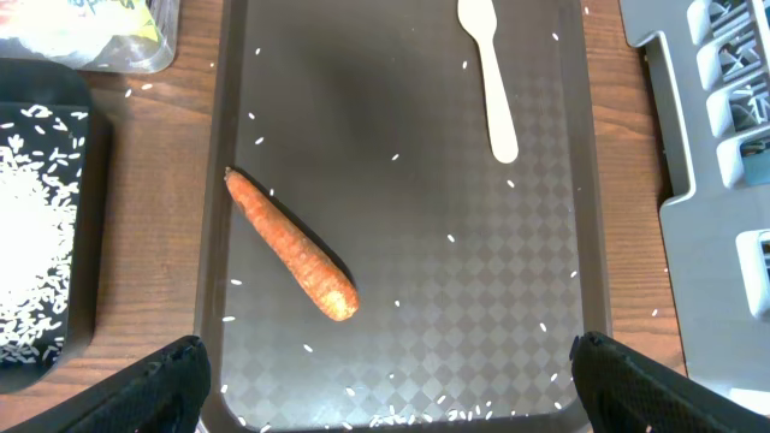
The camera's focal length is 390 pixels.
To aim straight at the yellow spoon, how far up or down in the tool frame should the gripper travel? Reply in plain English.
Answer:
That's 3.7 centimetres up, gripper frame.
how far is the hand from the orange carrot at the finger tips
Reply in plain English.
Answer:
About 17.1 centimetres from the orange carrot.
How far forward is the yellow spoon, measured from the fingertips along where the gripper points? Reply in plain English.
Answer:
27.4 centimetres along the approach axis.
